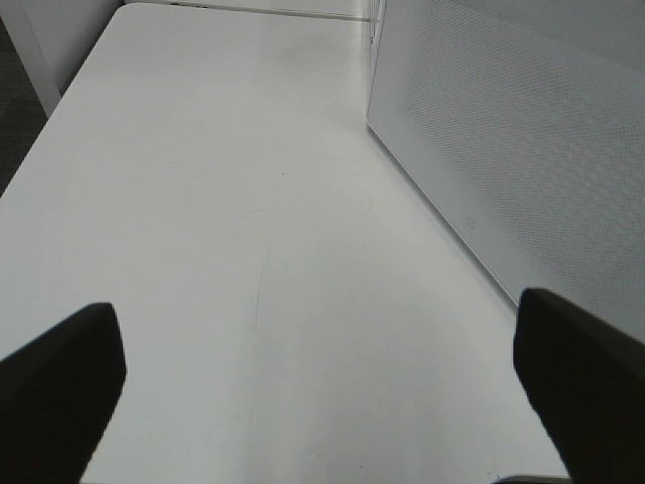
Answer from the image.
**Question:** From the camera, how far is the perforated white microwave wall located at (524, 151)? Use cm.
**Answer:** 35.4

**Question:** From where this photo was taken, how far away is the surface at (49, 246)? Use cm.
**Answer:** 43.6

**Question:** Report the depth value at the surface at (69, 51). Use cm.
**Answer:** 61.7

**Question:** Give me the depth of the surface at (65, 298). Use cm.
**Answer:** 40.4

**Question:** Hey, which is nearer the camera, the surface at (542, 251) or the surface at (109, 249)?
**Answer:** surface at (542, 251)

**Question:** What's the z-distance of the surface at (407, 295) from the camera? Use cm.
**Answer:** 42.3

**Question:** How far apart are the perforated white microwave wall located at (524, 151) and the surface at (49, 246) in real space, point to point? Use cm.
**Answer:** 39.4

